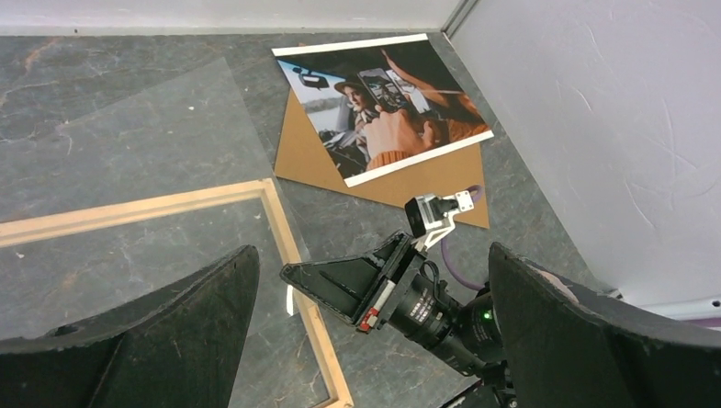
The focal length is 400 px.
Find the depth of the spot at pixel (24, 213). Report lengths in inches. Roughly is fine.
About 19 inches.
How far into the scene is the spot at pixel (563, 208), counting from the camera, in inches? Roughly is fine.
Roughly 33 inches.
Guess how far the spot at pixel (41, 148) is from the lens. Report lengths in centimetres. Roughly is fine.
The spot at pixel (41, 148) sits about 52 centimetres away.
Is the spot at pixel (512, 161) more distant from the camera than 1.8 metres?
no
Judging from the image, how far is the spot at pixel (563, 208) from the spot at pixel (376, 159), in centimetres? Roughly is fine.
Estimated: 44 centimetres.
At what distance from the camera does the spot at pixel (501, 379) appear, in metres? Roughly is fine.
I'd estimate 0.38 metres.
